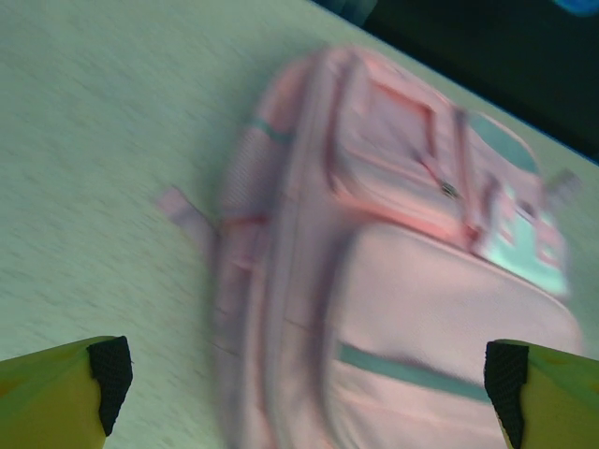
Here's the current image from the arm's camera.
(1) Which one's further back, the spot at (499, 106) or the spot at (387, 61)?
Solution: spot at (499, 106)
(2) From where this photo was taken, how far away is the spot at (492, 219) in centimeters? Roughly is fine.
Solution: 29
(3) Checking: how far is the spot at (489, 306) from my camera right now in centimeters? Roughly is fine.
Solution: 26
